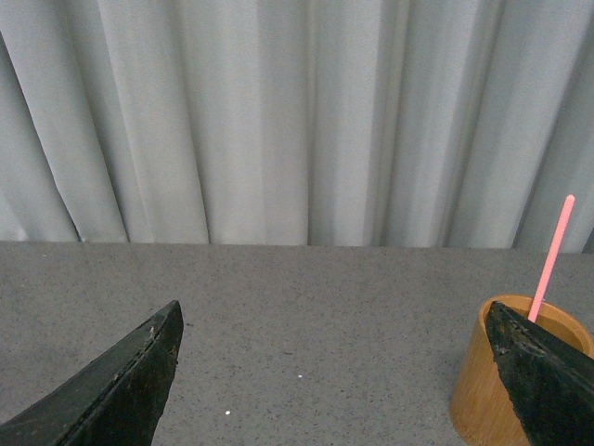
**dist the spot at 122,118 to the spot at 314,358?
[a] 25 centimetres [b] 77 centimetres [c] 43 centimetres [d] 135 centimetres**
[c]

**From the camera, how far is the spot at 309,354?
[a] 95 centimetres [b] 43 centimetres**
[b]

**what depth is the spot at 122,118 at
[a] 146 centimetres [b] 89 centimetres [c] 54 centimetres [d] 33 centimetres**
[c]

**Distance from the spot at 301,183 to the spot at 207,412?
[a] 35 centimetres [b] 19 centimetres**
[a]

